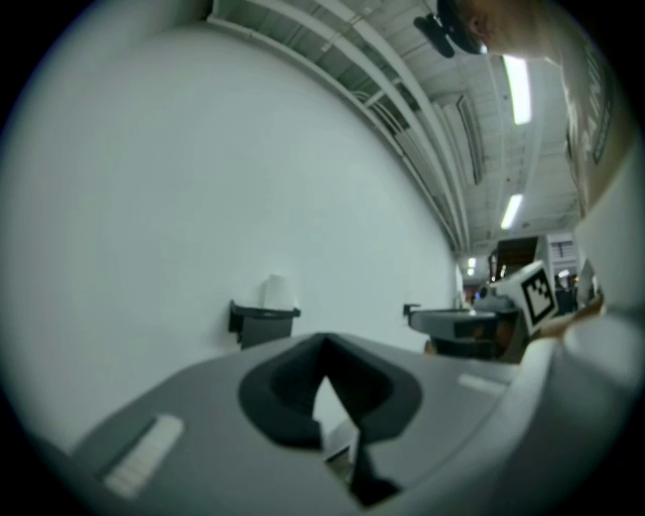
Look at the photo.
the roll seen at column 278, row 289 z-depth: 15.9 inches.
distance the point at column 342, row 119 to the roll seen at column 278, row 289: 43.3 inches.
direct distance the point at column 405, row 268–the point at column 305, row 133: 44.7 inches.
Euclidean distance the point at column 291, row 233 to the point at column 213, row 205: 10.3 inches.
viewer distance to the point at column 342, row 119: 31.2 inches.
far object the point at column 305, row 133 vs the point at column 442, row 180: The point at column 442, row 180.
measured depth of the point at column 405, row 268: 44.7 inches.
front-most of the point at column 291, row 233, the point at column 227, row 349: The point at column 227, row 349.
